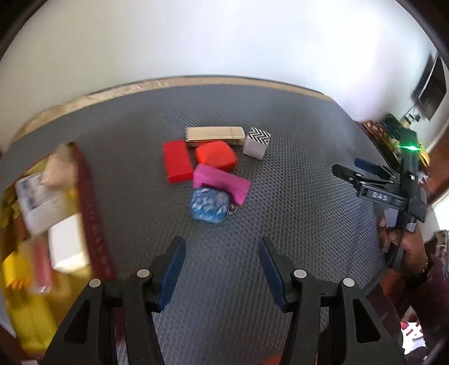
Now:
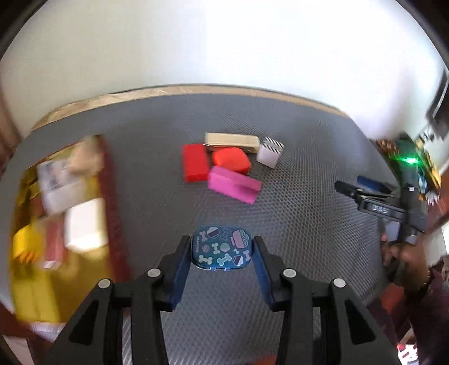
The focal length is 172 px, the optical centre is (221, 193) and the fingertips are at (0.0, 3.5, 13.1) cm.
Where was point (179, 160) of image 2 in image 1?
[160, 160]
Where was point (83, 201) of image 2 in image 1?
[64, 217]
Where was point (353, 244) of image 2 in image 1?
[350, 233]
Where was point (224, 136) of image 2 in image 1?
[206, 129]
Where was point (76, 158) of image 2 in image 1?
[51, 171]
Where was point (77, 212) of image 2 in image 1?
[59, 230]
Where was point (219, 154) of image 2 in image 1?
[202, 149]
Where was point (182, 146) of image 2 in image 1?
[162, 145]
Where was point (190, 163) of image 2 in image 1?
[172, 162]
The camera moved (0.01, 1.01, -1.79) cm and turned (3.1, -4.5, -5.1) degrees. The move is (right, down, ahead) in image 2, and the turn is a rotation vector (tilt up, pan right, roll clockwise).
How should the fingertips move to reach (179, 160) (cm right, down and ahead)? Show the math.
In image 1: (160, 160)
Lens distortion: small
Without the rotation = (160, 160) rotated by (-3.1, 4.5, 5.1) degrees = (178, 166)
Parallax in y = 166 - 160 = 6 px, too small to triangulate
Estimated depth ≈ 26.1 cm
Right of the camera ≈ -6.6 cm
Down from the camera ≈ -5.3 cm
Offset = (right, down, depth) - fingertips = (-6.6, -5.3, 26.1) - (0.0, 3.5, 13.1) = (-6.6, -8.8, 13.0) cm
If I closed now, would that point be between the fingertips? no
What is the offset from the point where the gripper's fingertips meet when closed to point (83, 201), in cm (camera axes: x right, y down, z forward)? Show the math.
In image 1: (64, 217)
Lens distortion: too large to triangulate
Estimated depth ≈ 18.1 cm
Right of the camera ≈ -19.1 cm
Down from the camera ≈ 1.0 cm
Offset = (right, down, depth) - fingertips = (-19.1, 1.0, 18.1) - (0.0, 3.5, 13.1) = (-19.1, -2.5, 5.0) cm
If I closed now, would that point be between the fingertips? no
